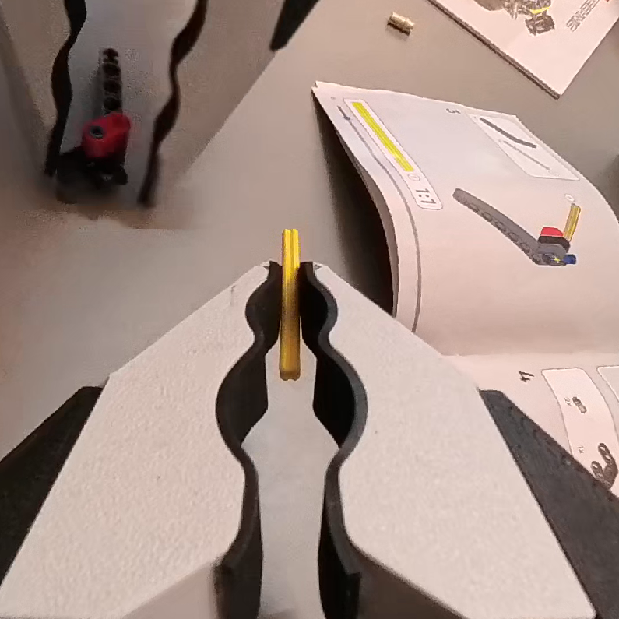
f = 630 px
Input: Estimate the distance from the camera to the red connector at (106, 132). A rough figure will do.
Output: Approx. 18 centimeters
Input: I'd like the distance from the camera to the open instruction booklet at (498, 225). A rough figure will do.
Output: Approx. 22 centimeters
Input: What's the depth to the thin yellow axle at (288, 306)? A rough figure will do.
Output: Approx. 13 centimeters
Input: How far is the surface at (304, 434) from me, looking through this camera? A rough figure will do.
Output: Approx. 18 centimeters
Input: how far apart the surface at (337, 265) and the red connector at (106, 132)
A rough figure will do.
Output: Approx. 9 centimeters
